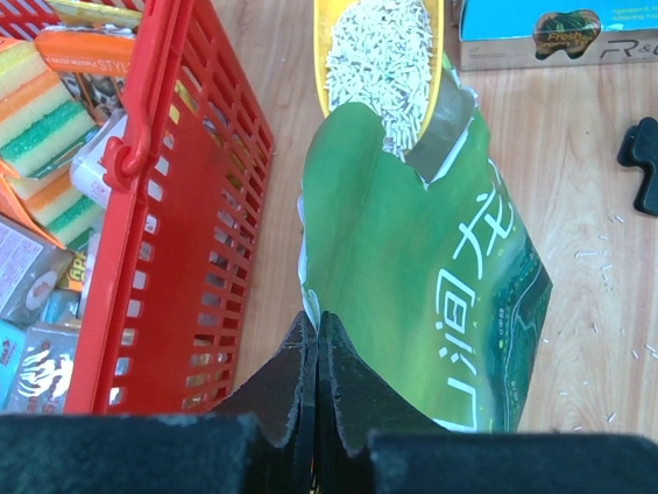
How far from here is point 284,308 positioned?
1.483ft

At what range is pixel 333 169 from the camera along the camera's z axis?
0.156 m

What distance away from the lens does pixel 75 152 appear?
0.375m

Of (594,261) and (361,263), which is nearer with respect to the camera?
(361,263)

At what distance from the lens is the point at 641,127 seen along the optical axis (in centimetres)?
39.3

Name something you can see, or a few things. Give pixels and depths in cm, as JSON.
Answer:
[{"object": "green bag", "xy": [425, 283], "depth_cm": 21.3}, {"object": "clean litter", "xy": [384, 50], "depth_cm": 22.7}]

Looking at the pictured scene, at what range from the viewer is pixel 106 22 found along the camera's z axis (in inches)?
13.59

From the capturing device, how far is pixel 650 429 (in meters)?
0.366

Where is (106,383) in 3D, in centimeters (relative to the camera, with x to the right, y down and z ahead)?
(-10.3, 6.3, 22.8)

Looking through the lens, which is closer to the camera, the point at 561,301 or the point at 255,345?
the point at 561,301

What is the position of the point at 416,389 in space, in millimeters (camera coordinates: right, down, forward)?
(34, 56, 197)

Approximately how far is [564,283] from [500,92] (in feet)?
0.572

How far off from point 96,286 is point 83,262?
215mm

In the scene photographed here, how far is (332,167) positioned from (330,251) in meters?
0.028

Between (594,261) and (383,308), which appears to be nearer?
(383,308)

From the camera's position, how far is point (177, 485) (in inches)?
1.18

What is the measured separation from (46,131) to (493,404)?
0.350m

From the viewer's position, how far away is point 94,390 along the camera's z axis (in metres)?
0.221
